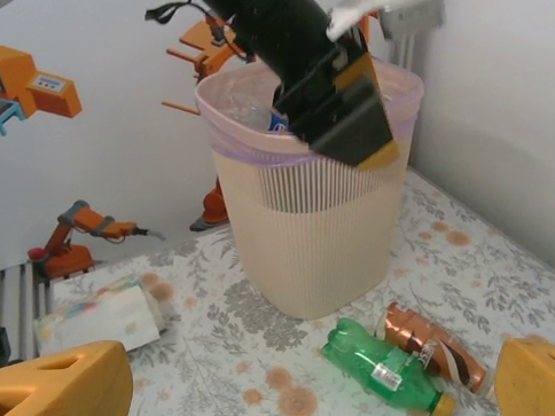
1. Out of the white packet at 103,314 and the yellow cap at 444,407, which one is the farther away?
the white packet
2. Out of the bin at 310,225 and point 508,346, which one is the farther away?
the bin at 310,225
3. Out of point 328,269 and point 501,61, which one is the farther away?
point 501,61
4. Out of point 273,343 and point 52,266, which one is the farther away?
point 52,266
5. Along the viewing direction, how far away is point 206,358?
60.6 cm
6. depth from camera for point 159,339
63.6 cm
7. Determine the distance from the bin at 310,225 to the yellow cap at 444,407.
25.2 cm
